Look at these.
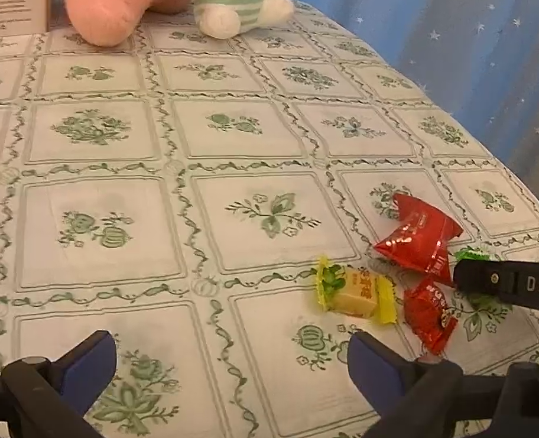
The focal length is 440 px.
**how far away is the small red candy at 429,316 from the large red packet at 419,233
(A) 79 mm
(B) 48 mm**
(B) 48 mm

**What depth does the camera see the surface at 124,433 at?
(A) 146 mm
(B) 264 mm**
(A) 146 mm

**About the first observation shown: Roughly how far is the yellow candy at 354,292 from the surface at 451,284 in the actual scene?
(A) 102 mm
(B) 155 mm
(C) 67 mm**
(C) 67 mm

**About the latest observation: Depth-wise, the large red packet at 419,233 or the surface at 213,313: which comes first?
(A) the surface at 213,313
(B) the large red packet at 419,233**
(A) the surface at 213,313

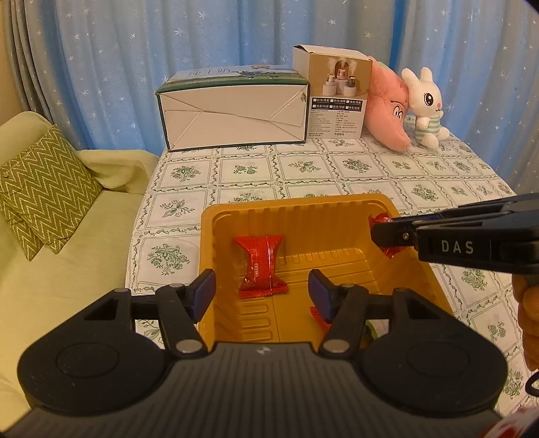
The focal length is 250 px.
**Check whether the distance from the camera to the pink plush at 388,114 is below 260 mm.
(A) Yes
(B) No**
(B) No

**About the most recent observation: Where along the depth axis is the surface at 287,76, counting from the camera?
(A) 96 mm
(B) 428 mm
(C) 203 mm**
(B) 428 mm

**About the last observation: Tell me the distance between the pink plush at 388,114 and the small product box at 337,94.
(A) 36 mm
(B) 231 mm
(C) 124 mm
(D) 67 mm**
(C) 124 mm

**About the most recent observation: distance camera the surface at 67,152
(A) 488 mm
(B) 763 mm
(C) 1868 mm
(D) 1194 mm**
(B) 763 mm

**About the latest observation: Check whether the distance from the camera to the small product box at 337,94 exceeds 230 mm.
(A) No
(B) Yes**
(B) Yes

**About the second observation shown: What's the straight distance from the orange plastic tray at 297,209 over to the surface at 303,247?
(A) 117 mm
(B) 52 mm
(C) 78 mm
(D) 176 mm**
(B) 52 mm

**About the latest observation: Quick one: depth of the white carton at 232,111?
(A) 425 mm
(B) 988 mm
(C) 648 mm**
(A) 425 mm

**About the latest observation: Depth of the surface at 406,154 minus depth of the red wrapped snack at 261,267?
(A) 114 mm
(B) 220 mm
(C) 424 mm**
(B) 220 mm

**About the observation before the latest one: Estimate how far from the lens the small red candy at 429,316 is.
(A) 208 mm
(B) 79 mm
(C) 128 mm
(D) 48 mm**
(A) 208 mm

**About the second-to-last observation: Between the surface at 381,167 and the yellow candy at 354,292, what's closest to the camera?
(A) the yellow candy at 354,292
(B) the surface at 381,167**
(A) the yellow candy at 354,292

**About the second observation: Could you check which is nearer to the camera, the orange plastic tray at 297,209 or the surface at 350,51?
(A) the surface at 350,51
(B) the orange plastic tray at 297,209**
(B) the orange plastic tray at 297,209

